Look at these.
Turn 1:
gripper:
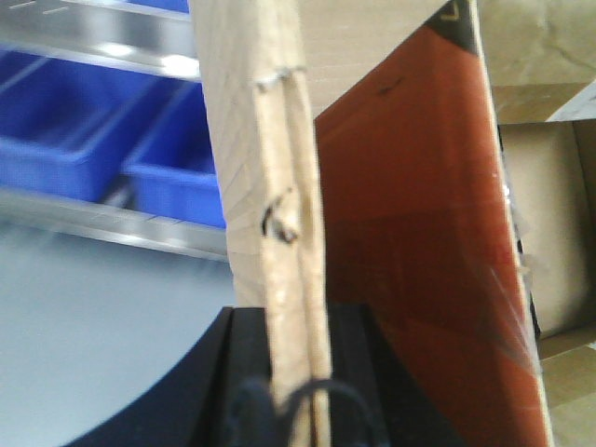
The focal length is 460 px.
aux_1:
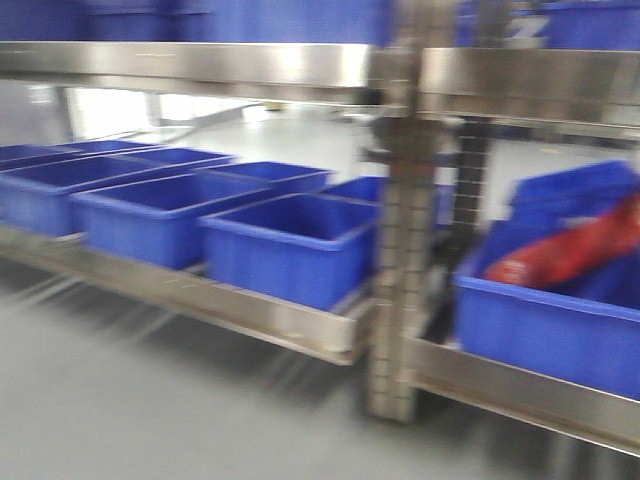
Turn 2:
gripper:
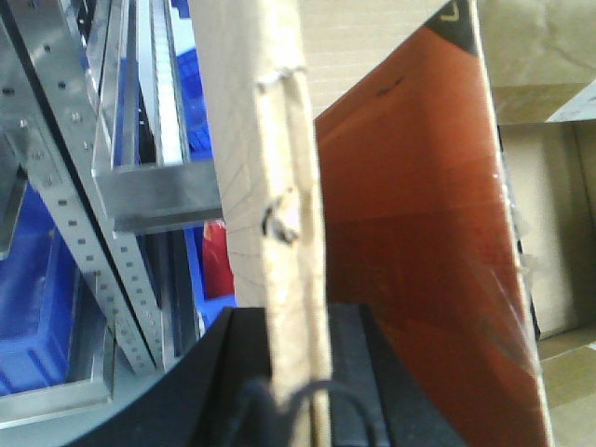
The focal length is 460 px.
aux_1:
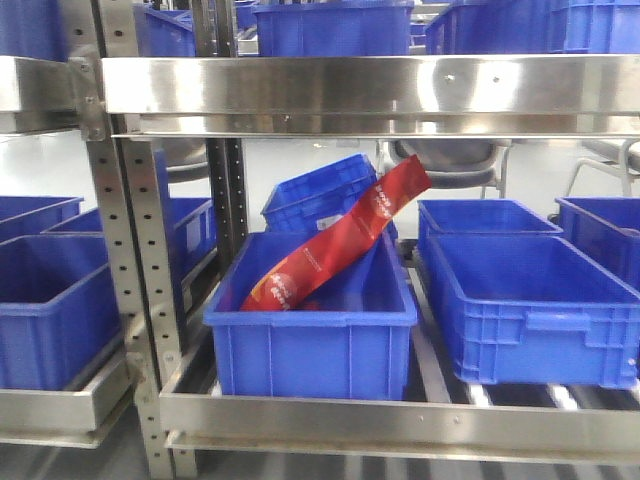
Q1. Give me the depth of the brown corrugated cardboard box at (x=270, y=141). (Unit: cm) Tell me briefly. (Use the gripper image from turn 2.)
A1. Its depth is about 7.6 cm.

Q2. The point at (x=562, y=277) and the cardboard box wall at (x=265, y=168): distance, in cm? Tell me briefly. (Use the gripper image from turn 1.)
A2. Around 30.0 cm.

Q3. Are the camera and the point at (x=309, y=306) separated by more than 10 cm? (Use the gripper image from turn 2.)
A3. no

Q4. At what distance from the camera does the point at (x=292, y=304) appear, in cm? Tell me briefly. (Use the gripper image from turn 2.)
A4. About 7.6 cm.

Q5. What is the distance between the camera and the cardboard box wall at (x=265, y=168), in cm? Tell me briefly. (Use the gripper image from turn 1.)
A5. 7.9 cm from the camera.

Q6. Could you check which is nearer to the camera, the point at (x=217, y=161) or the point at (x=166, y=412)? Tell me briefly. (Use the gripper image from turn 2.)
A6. That would be the point at (x=166, y=412).

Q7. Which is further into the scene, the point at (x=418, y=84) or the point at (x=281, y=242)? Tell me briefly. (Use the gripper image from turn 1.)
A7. My answer is the point at (x=418, y=84).

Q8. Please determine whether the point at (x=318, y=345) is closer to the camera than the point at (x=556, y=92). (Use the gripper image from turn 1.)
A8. yes

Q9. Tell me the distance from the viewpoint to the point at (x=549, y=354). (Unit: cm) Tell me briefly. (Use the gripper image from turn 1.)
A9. It's 28.9 cm away.

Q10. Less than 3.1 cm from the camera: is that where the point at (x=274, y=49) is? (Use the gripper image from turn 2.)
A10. no

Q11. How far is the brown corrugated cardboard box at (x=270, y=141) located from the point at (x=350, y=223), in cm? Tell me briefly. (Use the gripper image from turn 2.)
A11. I'd say 14.1 cm.

